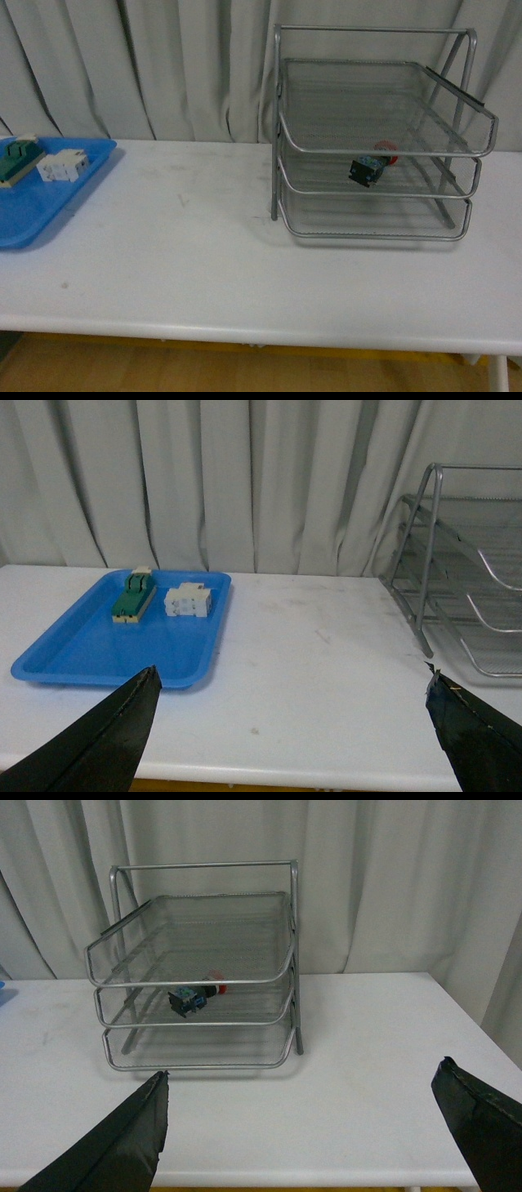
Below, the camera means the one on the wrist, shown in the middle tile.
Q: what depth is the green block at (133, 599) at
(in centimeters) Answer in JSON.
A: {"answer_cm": 60.3}
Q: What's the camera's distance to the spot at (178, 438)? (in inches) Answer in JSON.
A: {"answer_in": 23.3}
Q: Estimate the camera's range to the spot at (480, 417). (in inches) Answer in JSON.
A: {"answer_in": 21.9}
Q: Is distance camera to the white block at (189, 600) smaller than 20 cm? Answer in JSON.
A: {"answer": false}
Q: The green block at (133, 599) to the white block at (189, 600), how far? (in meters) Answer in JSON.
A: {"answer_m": 0.106}
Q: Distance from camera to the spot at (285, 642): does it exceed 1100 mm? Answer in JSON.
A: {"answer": false}
